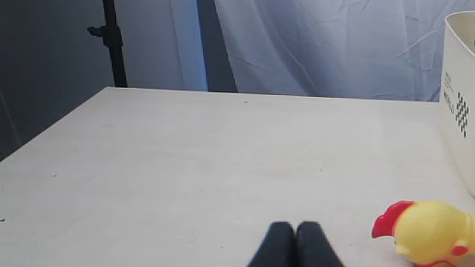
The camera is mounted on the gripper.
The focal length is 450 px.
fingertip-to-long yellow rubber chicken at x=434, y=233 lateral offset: 0.108 m to the right
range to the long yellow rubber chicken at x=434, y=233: 0.350 m
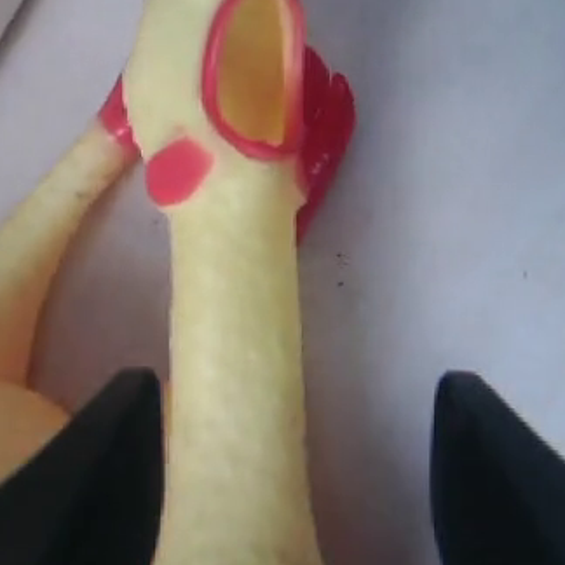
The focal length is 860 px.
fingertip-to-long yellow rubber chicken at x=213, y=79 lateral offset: 0.016 m to the left
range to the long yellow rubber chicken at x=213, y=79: 0.159 m
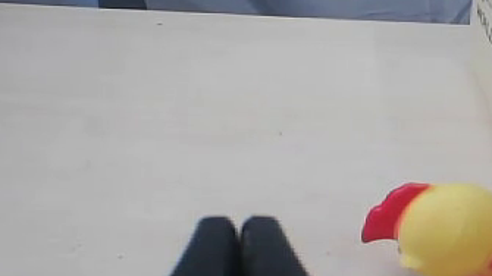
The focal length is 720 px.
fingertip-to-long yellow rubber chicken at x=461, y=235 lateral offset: 0.108 m to the right
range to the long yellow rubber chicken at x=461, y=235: 0.350 m
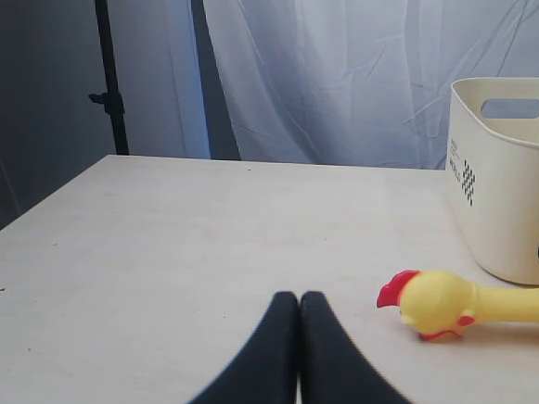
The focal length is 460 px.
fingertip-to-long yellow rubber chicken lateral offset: 0.108 m to the right
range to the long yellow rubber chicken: 0.350 m
